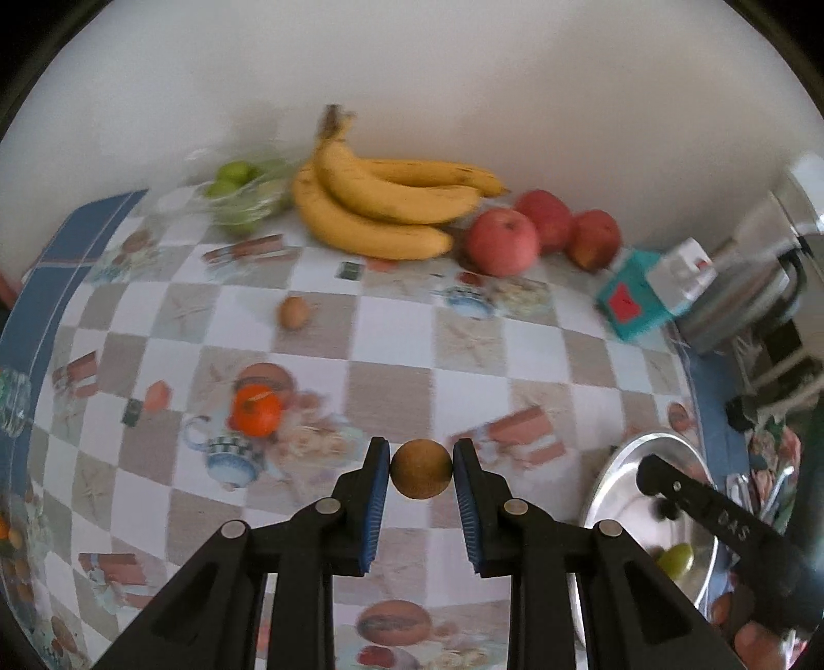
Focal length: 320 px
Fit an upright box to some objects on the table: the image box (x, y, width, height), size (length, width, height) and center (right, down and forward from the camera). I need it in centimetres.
- yellow banana: [292, 161, 160, 99], [16.5, 5.3, 5.3], [-4.7, -10.6, 28.9] cm

